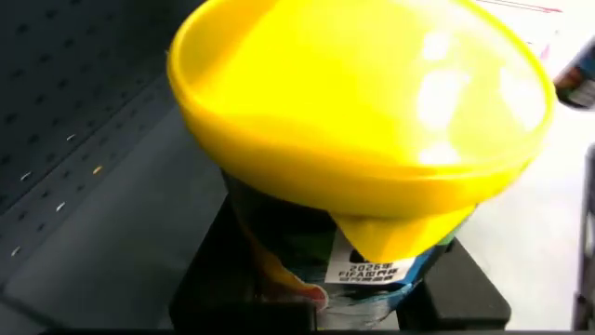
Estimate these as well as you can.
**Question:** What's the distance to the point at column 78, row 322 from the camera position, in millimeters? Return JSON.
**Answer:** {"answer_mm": 262}

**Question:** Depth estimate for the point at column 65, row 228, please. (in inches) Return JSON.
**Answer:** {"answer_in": 12.6}

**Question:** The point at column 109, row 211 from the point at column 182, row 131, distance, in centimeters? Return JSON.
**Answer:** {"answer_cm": 13.6}

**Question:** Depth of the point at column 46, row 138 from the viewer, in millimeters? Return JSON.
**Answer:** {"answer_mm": 297}

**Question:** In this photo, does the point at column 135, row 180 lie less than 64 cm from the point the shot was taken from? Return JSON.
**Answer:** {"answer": true}

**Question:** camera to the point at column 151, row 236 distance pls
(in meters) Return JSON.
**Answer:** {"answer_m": 0.312}

